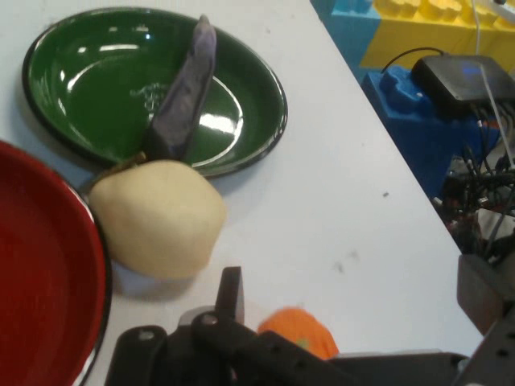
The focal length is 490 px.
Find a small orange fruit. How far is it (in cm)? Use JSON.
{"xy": [298, 331], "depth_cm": 28.4}
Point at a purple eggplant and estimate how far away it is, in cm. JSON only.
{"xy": [183, 92], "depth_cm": 41.1}
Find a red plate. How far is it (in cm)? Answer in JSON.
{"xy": [41, 281], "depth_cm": 30.5}
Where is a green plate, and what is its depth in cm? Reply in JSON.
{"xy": [81, 81], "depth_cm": 43.5}
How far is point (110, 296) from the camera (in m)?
0.283
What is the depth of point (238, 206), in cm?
39.8
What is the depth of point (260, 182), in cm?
42.3
